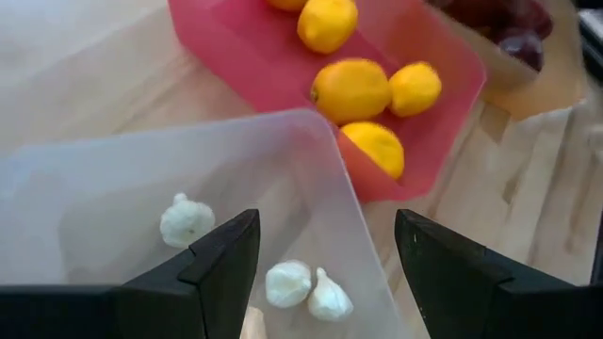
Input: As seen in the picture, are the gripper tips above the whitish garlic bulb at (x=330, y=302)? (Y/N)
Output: Y.
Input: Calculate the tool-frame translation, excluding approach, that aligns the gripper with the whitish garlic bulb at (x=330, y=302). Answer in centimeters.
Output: It's 0.8 cm right and 10.4 cm down in the gripper's frame.
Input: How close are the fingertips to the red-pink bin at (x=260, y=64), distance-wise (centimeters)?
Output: Around 14.3 cm, I'd say.
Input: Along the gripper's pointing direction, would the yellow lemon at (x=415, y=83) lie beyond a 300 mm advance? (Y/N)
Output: N
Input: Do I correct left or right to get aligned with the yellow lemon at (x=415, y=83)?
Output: Looks like right.
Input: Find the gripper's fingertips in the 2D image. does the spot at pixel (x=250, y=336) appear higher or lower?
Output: The spot at pixel (x=250, y=336) is lower in the 2D image.
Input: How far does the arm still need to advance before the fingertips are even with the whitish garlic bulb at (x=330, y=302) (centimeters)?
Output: Close to 7.3 cm.
